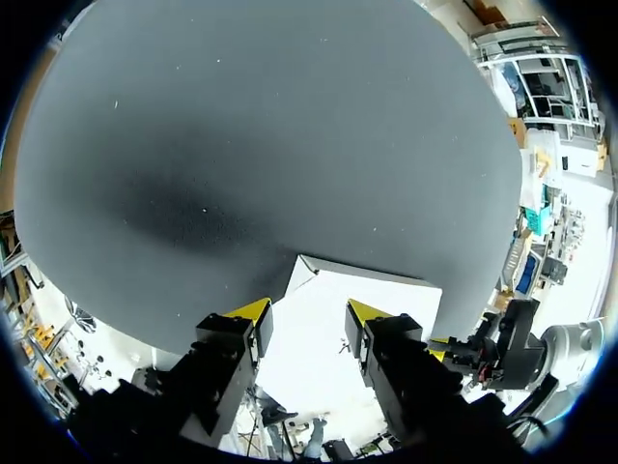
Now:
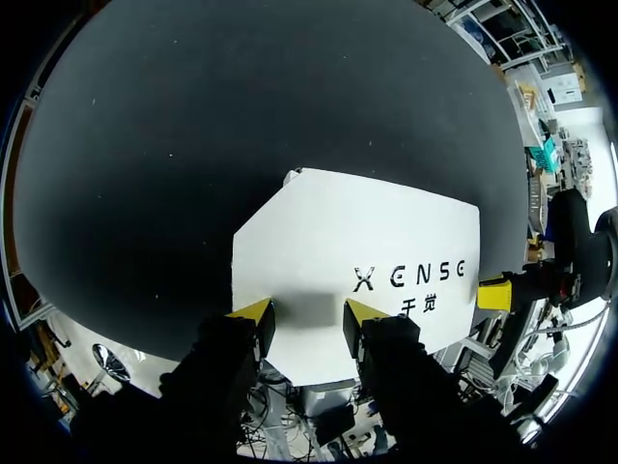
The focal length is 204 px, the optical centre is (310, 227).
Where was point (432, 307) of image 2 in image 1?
hidden
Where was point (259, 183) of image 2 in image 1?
[278, 253]
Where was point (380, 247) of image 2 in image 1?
hidden
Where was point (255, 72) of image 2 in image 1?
[296, 140]
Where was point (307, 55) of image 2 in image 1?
[349, 128]
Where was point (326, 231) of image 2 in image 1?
[322, 311]
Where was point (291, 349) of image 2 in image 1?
[280, 370]
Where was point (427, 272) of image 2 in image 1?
hidden
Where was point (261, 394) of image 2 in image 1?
hidden
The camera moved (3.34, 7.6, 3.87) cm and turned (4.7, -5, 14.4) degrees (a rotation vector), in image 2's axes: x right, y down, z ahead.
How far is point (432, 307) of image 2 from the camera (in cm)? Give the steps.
Match in image 1: hidden, so can't triangulate
Depth by eye ≈ 14.0 cm
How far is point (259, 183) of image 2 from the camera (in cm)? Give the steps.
Match in image 1: (278, 253)
Lens distortion: small
Without the rotation = (278, 253) rotated by (-4.7, 5, -14.4) degrees = (305, 275)
Disparity in y = 275 - 183 = 92 px
Pixels from centre = 275 - 227 = 48 px
Depth = (focal length * move down - pixels from centre * move ahead) / disparity = (204 * 7.6 - 48 * 3.87) / 92 = (1550.4 - 185.76) / 92 = 1364.64 / 92 = 14.8 cm
